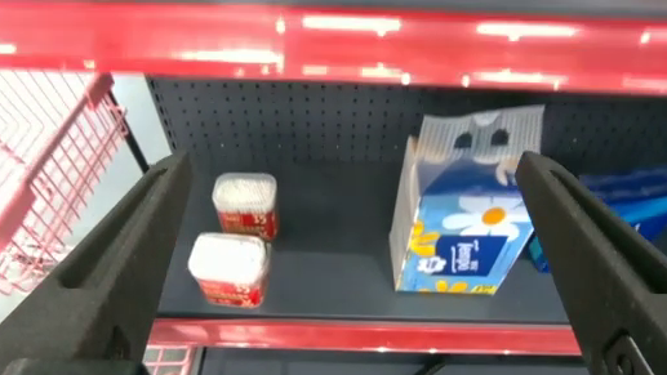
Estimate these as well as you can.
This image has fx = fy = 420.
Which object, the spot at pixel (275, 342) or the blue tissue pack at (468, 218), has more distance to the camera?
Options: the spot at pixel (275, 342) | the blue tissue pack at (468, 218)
the spot at pixel (275, 342)
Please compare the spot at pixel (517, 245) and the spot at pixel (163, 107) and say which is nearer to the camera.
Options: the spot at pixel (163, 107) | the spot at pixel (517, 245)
the spot at pixel (517, 245)
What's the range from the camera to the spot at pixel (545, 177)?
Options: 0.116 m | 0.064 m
0.116 m
